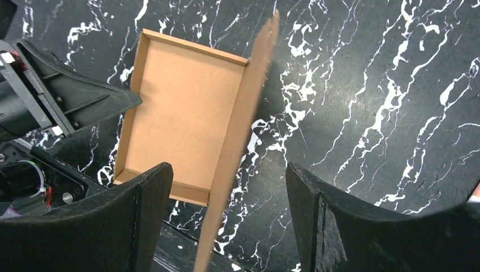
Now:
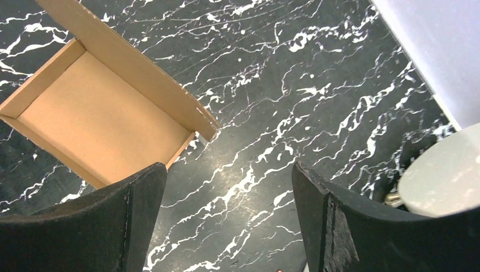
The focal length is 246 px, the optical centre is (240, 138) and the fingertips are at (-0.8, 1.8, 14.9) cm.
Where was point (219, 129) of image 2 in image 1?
[330, 58]
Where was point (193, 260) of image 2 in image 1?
[372, 199]
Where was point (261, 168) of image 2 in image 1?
[403, 71]
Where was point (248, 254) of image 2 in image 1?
[434, 170]
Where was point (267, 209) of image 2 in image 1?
[435, 114]
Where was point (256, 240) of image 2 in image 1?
[436, 153]
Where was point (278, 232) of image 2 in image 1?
[463, 132]
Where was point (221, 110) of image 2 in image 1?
[320, 38]
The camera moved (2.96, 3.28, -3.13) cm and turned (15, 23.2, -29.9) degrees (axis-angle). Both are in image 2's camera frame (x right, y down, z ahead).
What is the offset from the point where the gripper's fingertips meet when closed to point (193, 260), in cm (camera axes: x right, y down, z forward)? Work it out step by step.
Same point in image 1: (372, 199)
Lens distortion: small
Corrected for the turn = (372, 199) rotated by (-15, -23.2, 29.9) degrees = (210, 298)
Disparity in y = 298 - 260 = 38 px
Pixels from centre = 298 - 138 = 160 px
Depth = (focal length * move down - pixels from centre * move ahead) / disparity = (246 * 3.28 - 160 * (-3.13)) / 38 = (806.88 - (-500.8)) / 38 = 1307.68 / 38 = 34.4 cm
Right of the camera = (x - centre x) * depth / focal length = (193 - 240) * 34.4 / 246 = -6.6 cm
Down from the camera = (y - centre y) * depth / focal length = (260 - 138) * 34.4 / 246 = 17.1 cm
Offset = (right, down, depth) - fingertips = (-6.6, 17.1, 34.4) - (-0.8, 1.8, 14.9) = (-5.8, 15.3, 19.5) cm
Is that point where the fingertips would close? no
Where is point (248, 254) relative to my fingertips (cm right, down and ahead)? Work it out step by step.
Same point in image 1: (434, 170)
Lens distortion: small
Corrected for the turn = (434, 170) rotated by (-15, -23.2, 29.9) degrees = (270, 289)
Disparity in y = 289 - 254 = 35 px
Pixels from centre = 289 - 138 = 151 px
Depth = (focal length * move down - pixels from centre * move ahead) / disparity = (246 * 3.28 - 151 * (-3.13)) / 35 = (806.88 - (-472.63)) / 35 = 1279.51 / 35 = 36.6 cm
Right of the camera = (x - centre x) * depth / focal length = (248 - 240) * 36.6 / 246 = 1.2 cm
Down from the camera = (y - centre y) * depth / focal length = (254 - 138) * 36.6 / 246 = 17.3 cm
Offset = (right, down, depth) - fingertips = (1.2, 17.3, 36.6) - (-0.8, 1.8, 14.9) = (2.0, 15.5, 21.7) cm
Is that point where the fingertips would close? no
